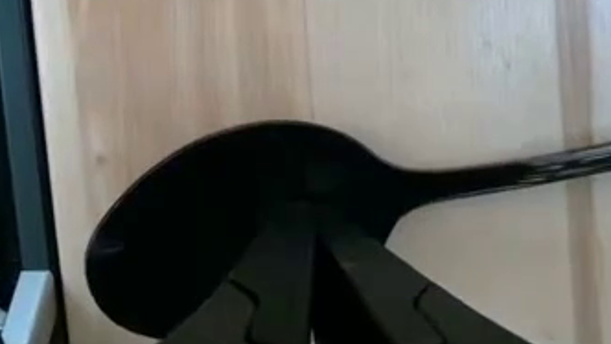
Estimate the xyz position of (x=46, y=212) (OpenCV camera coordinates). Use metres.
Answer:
(-0.053, 0.008, 0.119)

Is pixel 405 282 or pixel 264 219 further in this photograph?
pixel 264 219

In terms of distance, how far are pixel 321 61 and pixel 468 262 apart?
0.046 metres

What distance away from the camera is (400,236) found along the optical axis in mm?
114

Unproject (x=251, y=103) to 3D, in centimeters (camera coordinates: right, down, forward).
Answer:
(-1.0, -1.3, 11.2)

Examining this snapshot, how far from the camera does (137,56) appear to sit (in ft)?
0.368

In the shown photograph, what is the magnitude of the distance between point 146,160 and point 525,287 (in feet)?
0.245

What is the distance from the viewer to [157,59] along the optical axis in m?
0.112

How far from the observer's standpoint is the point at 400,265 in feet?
0.269

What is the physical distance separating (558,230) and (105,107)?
8.7 cm

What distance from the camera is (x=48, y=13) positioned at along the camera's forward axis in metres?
0.112

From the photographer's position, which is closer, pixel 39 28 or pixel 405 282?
pixel 405 282

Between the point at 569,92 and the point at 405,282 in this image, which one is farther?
the point at 569,92

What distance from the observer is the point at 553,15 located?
10.7 centimetres

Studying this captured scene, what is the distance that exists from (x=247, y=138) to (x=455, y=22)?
0.141 ft

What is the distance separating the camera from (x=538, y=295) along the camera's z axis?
4.50 inches

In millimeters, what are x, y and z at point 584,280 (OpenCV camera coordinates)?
(50, 19, 113)

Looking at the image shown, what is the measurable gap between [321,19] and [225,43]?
0.018m

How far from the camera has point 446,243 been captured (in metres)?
0.114

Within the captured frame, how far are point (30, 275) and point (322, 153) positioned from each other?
65 millimetres

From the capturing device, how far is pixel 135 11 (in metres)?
0.111
